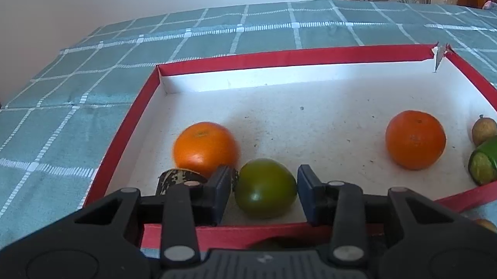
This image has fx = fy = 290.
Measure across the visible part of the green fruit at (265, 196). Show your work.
True size ~ 3.4 cm
Edge pixels: (265, 158), (265, 218)
Size in pixels = 218 - 158 = 60 px
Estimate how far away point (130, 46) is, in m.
0.451
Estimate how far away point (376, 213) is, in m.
0.088
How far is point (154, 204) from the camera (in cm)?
8.9
